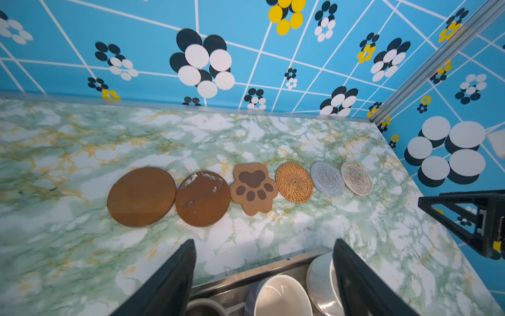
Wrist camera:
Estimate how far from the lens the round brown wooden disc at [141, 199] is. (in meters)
0.331 m
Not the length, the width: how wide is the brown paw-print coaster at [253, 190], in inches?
4.5 in
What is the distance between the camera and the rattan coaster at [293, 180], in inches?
18.4 in
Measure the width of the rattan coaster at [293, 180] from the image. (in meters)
0.107 m
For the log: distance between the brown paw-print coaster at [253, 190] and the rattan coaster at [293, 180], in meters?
0.116 m
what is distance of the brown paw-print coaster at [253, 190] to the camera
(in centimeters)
41.6 cm
